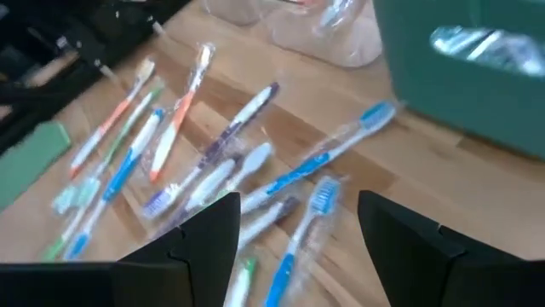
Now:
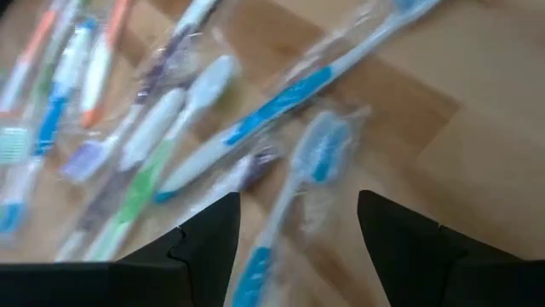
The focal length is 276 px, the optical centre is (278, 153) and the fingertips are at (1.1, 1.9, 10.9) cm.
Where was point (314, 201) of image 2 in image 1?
[321, 228]
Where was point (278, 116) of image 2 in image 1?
[298, 178]
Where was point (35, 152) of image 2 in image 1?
[104, 198]
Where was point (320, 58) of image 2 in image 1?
[322, 148]
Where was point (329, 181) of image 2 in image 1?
[329, 216]
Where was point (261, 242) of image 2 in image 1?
[288, 252]
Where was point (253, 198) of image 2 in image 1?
[282, 227]
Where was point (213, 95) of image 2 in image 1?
[258, 164]
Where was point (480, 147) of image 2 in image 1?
[409, 198]
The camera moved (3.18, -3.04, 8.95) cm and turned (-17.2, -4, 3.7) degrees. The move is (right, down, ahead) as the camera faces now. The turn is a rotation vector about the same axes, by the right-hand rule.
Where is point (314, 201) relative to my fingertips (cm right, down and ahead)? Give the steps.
Match in image 1: (321, 228)
Lens distortion: small
With the camera's turn undone = (321, 228) rotated by (17.2, 4, -3.7) degrees = (341, 140)
Shift in y = 140 − 201 = -61 px
Pixels from centre = 140 − 153 = -13 px
Depth = (focal length × move down − pixels from centre × move ahead) ÷ shift = (276 × (-3.04) − (-13) × 8.95) ÷ (-61) = (-839.04 − (-116.35)) ÷ (-61) = -722.69 ÷ (-61) = 11.8 cm
Right of the camera = (x − centre x) × depth ÷ focal length = (314 − 278) × 11.8 ÷ 276 = 1.5 cm
Down from the camera = (y − centre y) × depth ÷ focal length = (201 − 153) × 11.8 ÷ 276 = 2.1 cm
From the fingertips = (right, down, depth) − fingertips = (1.5, 2.1, 11.8) − (1.1, 1.9, 10.9) = (0.4, 0.2, 0.9) cm
If I closed now, would that point be between the fingertips? maybe
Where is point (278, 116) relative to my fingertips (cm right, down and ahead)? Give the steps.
Match in image 1: (298, 178)
Lens distortion: small
With the camera's turn undone = (298, 178) rotated by (17.2, 4, -3.7) degrees = (317, 92)
Shift in x = 317 − 278 = 39 px
Pixels from centre = 317 − 278 = 39 px
Depth = (focal length × move right − pixels from centre × move ahead) ÷ shift = (276 × 3.18 − 39 × 8.95) ÷ 39 = (877.68 − 349.05) ÷ 39 = 528.63 ÷ 39 = 13.6 cm
Right of the camera = (x − centre x) × depth ÷ focal length = (278 − 278) × 13.6 ÷ 276 = 0.0 cm
Down from the camera = (y − centre y) × depth ÷ focal length = (116 − 153) × 13.6 ÷ 276 = -1.8 cm
From the fingertips = (right, down, depth) − fingertips = (0.0, -1.8, 13.6) − (1.1, 1.9, 10.9) = (-1.1, -3.7, 2.7) cm
If I closed now, would that point be between the fingertips? no
